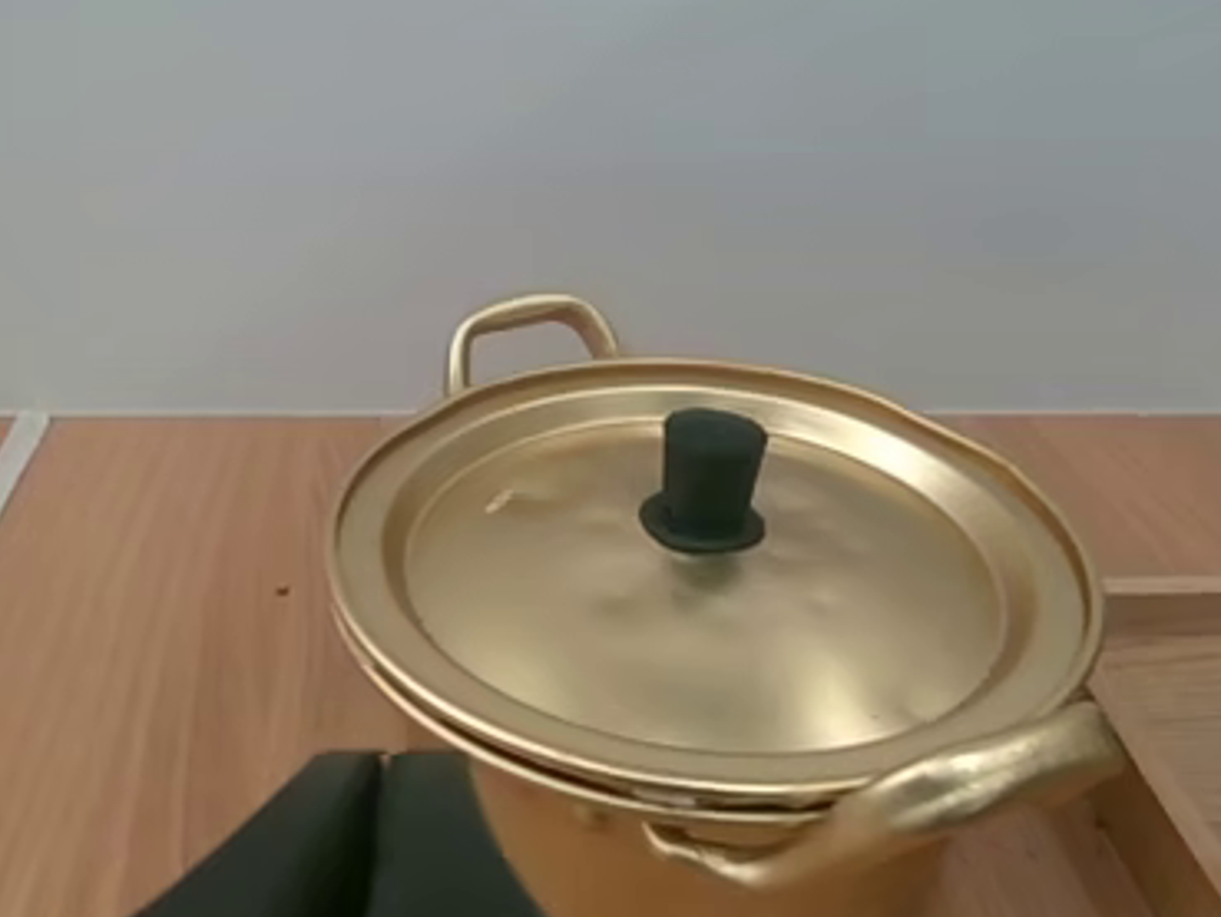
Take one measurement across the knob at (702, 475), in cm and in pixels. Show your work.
Real size ~ 3.2 cm
Edges: (700, 555), (705, 409)
Size in pixels = sqrt((705 - 700)**2 + (555 - 409)**2) = 146 px
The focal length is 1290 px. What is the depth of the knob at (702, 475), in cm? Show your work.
Depth = focal length * real size / size in pixels = 1290 * 3.2 / 146 = 28.3 cm
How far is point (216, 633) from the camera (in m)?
0.375
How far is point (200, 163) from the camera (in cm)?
44.2
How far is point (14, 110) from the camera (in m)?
0.430
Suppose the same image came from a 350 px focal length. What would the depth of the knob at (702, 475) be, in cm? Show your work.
Depth = focal length * real size / size in pixels = 350 * 3.2 / 146 = 7.7 cm
